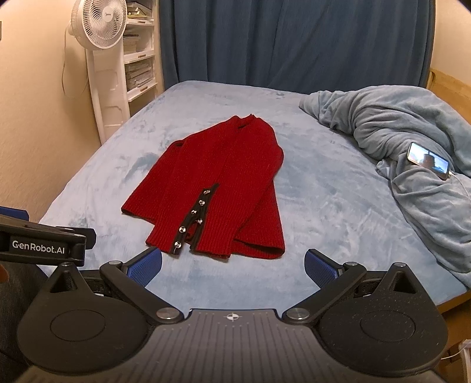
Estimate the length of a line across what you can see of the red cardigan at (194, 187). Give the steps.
Physical size ≈ 33.6 cm
Endpoints: (137, 188), (273, 186)
Size in pixels = sqrt((273 - 137)^2 + (188 - 186)^2) = 136 px
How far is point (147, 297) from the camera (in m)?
0.065
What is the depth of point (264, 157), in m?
0.607
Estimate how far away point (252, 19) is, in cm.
110.4
